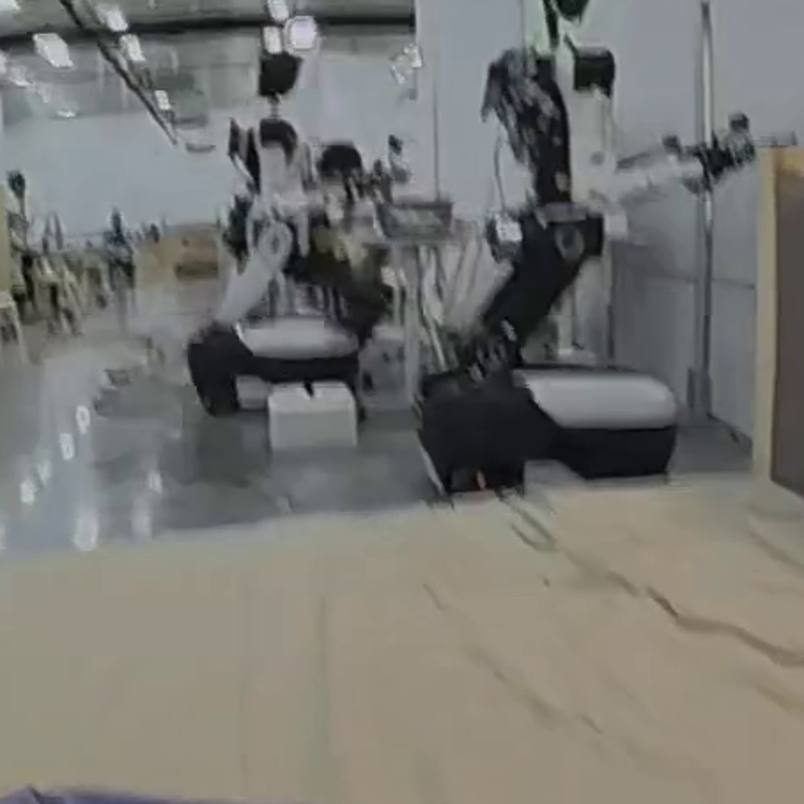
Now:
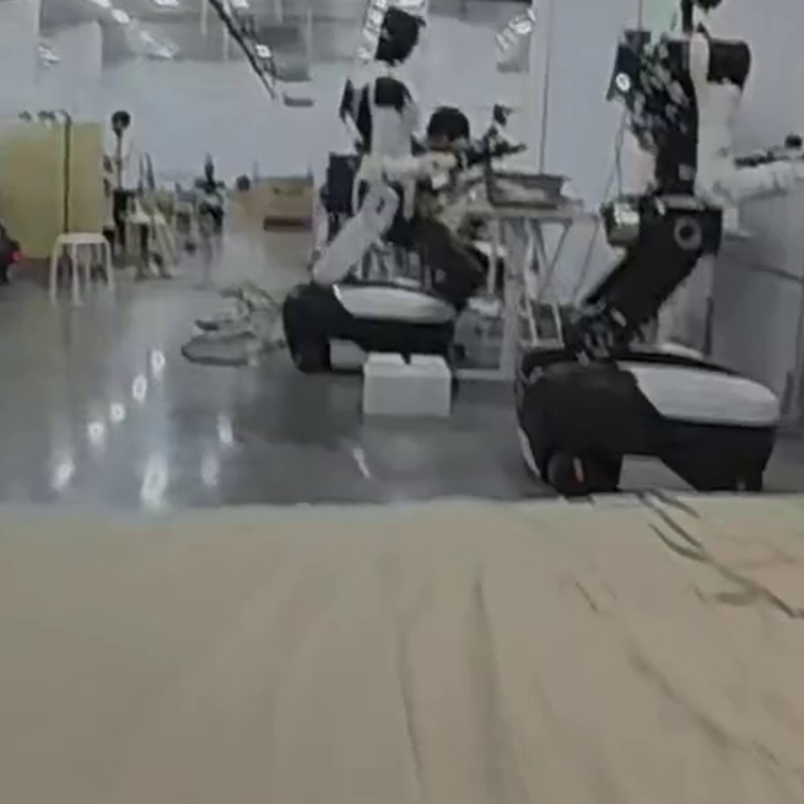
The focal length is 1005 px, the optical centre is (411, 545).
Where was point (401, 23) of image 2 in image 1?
[279, 62]
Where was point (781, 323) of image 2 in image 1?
[680, 323]
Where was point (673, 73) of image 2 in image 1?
[542, 86]
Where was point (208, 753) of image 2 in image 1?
[50, 766]
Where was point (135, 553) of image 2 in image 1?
[23, 591]
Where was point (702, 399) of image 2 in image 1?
[599, 403]
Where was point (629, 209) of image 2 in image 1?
[511, 224]
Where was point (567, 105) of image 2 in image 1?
[451, 128]
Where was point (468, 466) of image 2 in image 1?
[375, 490]
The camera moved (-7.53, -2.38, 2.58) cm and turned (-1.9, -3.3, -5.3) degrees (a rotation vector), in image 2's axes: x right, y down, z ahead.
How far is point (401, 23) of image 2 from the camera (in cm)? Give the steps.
Same point in image 1: (279, 62)
Lens distortion: too large to triangulate
Depth ≈ 371.9 cm
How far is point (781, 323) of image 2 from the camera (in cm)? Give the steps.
Same point in image 1: (680, 323)
Lens distortion: too large to triangulate
Depth ≈ 350.1 cm
